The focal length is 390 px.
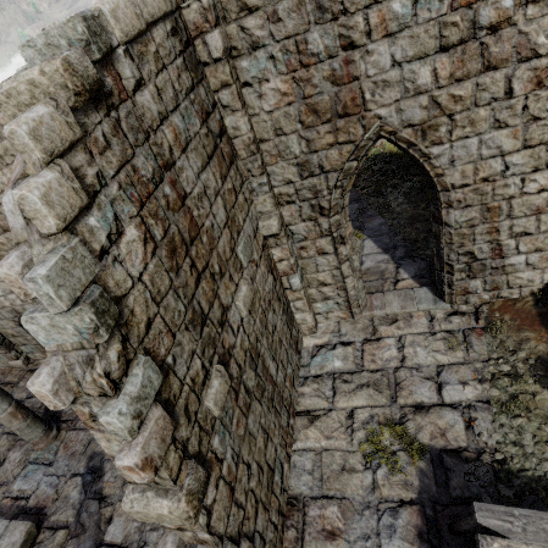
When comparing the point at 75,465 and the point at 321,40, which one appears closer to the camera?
the point at 321,40

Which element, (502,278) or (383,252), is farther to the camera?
(383,252)

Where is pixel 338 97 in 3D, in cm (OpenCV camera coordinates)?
(97, -264, 618)

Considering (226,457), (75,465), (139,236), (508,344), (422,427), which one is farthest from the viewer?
(75,465)

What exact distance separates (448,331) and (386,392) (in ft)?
6.21

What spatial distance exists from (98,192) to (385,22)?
4.46 meters

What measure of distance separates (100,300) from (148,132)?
6.91 ft

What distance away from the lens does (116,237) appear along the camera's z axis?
3691 mm

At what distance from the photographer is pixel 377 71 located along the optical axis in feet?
19.3

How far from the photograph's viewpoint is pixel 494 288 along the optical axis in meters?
8.01

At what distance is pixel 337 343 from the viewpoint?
342 inches

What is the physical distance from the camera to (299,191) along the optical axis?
722 centimetres

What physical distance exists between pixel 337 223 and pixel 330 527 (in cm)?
521

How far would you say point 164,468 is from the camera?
372cm

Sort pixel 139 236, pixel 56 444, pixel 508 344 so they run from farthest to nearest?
1. pixel 56 444
2. pixel 508 344
3. pixel 139 236

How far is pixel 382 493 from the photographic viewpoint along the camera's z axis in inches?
238

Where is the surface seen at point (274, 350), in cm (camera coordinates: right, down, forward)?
(-1, 147, 721)

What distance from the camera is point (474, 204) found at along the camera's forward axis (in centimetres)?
698

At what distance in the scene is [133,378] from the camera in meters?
3.52

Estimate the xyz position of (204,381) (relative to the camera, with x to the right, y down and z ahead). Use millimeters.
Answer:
(-870, 1351, 4736)

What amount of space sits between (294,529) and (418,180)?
1081 cm

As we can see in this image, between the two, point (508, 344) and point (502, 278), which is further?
point (502, 278)

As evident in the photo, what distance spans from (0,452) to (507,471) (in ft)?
38.0
